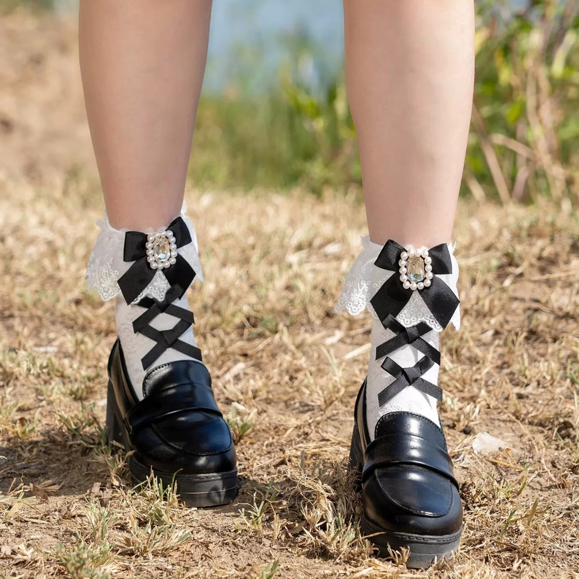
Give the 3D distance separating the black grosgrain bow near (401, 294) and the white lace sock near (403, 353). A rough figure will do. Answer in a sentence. A string stretched from the black grosgrain bow near (401, 294) to the white lace sock near (403, 353) would measure 6 cm.
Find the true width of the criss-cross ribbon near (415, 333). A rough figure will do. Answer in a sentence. The criss-cross ribbon near (415, 333) measures 6 cm across.
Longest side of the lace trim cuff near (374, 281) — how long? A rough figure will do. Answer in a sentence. The maximum extent of the lace trim cuff near (374, 281) is roughly 11 cm.
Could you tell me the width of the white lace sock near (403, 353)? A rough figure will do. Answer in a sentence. A grasp on the white lace sock near (403, 353) requires a jaw opening of about 8 cm.
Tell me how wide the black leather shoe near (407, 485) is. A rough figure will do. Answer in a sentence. The black leather shoe near (407, 485) is approximately 8 cm in width.
